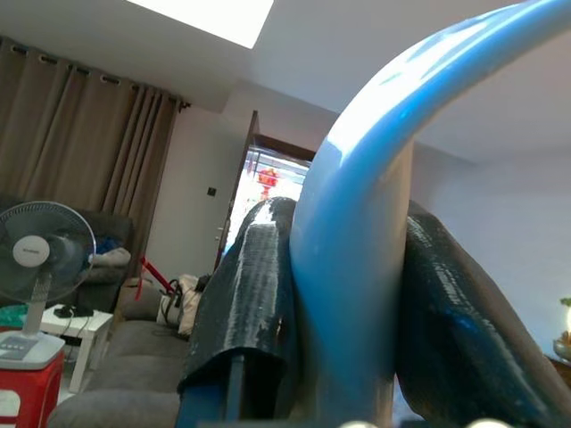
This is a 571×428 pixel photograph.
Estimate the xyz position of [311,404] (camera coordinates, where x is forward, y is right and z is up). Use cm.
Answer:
(6.8, 0.5, -3.7)

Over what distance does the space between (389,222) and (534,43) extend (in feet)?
0.153

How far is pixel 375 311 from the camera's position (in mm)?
63

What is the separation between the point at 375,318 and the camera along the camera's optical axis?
0.064m

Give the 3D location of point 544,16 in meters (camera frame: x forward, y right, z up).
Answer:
(0.068, 0.048, 0.036)

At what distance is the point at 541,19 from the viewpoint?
2.69 inches

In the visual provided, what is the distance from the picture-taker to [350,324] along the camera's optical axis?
0.208 ft

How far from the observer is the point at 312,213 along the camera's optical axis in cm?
6.2

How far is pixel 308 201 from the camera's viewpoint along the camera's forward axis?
6.4 centimetres

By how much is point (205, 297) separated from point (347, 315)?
2.5cm

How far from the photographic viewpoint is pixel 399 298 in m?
0.065

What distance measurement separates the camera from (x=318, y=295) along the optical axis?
2.48 inches

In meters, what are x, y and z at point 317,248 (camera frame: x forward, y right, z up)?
(0.062, 0.005, -0.007)

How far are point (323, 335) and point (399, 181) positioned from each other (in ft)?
0.099

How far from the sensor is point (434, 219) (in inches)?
2.88

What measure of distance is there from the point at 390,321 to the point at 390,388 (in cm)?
1.5
